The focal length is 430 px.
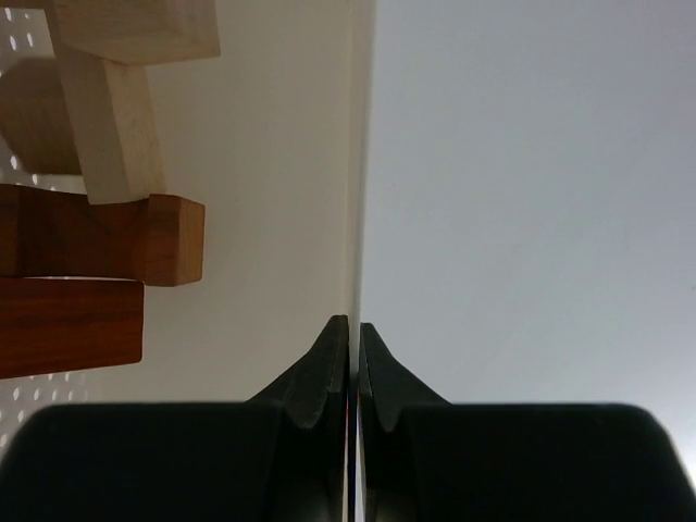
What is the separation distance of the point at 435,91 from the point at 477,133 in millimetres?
73

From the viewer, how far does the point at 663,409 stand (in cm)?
54.7

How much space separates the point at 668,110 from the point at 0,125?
589mm

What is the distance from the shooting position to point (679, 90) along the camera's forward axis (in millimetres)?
467

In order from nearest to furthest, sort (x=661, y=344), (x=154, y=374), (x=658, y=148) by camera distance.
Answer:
(x=154, y=374) < (x=658, y=148) < (x=661, y=344)

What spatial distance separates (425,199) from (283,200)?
36.9 centimetres

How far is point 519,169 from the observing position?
521 mm

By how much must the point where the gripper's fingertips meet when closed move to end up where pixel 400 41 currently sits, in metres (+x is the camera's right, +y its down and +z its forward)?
(0.053, -0.273, 0.328)

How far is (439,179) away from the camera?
547mm

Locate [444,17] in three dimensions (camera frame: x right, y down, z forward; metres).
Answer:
(0.097, -0.274, 0.467)

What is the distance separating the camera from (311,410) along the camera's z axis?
7.2 cm

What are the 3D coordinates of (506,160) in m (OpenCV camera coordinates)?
(0.184, -0.130, 0.522)

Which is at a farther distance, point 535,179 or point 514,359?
point 514,359

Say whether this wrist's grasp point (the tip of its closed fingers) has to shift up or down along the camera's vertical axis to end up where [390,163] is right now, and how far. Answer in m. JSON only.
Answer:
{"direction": "up", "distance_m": 0.152}

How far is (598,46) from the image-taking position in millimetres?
475

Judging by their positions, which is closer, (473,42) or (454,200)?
(473,42)

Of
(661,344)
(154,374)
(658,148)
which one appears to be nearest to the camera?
(154,374)

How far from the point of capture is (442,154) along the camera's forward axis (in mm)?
538

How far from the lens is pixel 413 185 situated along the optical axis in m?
0.56

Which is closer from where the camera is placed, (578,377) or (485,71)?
(485,71)

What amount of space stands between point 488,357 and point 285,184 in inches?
18.19

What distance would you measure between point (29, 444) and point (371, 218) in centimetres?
54.1

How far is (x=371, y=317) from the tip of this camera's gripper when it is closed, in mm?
466

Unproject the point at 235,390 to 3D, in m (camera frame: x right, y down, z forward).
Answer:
(-0.065, 0.067, 0.231)

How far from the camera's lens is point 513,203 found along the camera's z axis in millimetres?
532

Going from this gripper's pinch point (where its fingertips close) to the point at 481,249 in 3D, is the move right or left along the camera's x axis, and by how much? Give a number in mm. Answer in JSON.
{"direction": "right", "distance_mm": 165}
